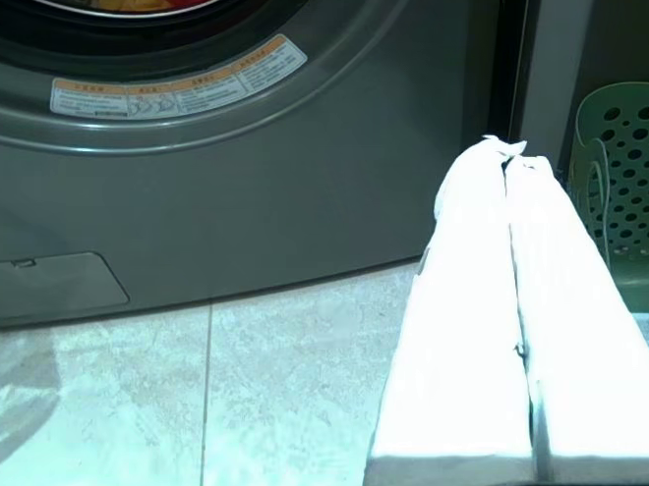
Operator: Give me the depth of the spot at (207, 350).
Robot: 85.7 cm
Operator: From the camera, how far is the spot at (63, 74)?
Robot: 63.4 cm
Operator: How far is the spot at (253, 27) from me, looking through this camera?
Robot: 61.4 cm
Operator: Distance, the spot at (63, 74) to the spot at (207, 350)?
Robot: 37.9 cm
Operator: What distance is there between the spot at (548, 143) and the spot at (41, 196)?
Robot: 54.6 cm
